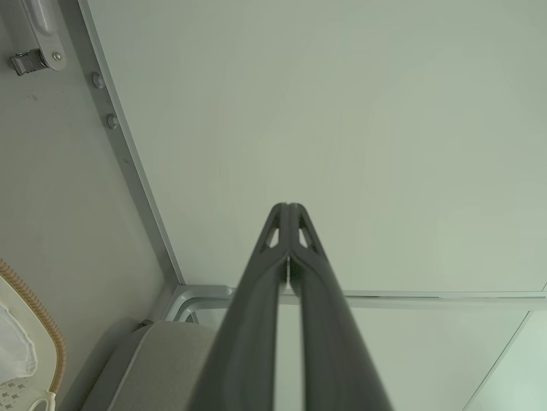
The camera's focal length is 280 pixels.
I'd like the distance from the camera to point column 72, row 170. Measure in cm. 59 cm
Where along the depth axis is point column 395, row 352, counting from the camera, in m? 0.98 m
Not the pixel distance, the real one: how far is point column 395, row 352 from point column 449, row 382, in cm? 31 cm
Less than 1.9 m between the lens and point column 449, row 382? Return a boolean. True
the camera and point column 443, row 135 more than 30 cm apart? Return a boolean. True
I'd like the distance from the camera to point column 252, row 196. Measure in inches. 29 in
